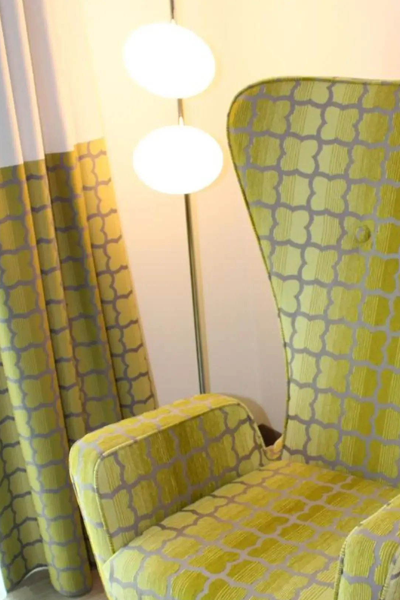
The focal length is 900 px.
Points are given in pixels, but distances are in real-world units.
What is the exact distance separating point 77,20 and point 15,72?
23 cm

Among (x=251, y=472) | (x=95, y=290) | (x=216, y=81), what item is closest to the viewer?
(x=251, y=472)

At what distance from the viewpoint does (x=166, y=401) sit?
259cm

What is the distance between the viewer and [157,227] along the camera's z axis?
2457 mm

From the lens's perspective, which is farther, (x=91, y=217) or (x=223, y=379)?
(x=223, y=379)

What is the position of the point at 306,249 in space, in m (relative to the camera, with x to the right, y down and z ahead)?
(0.21, -0.10, 1.73)

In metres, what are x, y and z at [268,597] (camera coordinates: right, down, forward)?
(0.10, 0.45, 1.33)

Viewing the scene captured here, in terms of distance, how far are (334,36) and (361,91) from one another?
536 mm

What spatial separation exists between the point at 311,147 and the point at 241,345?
1090 millimetres

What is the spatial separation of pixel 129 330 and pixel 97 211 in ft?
0.96

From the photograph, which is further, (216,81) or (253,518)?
(216,81)

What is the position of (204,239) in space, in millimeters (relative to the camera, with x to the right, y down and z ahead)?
(14, -171, 2576)

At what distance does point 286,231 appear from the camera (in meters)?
1.74

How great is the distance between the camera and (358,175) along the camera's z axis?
1.66 m

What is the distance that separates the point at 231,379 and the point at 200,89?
1051mm

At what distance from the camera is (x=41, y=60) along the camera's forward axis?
6.38ft

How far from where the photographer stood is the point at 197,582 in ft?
4.56

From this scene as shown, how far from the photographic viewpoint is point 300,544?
1.46 meters

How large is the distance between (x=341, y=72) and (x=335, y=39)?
0.25ft

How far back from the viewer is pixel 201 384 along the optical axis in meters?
2.34

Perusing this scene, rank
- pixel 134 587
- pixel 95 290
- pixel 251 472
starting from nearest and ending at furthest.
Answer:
pixel 134 587
pixel 251 472
pixel 95 290

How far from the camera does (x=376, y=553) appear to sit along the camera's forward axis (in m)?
1.17

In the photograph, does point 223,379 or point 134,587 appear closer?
point 134,587
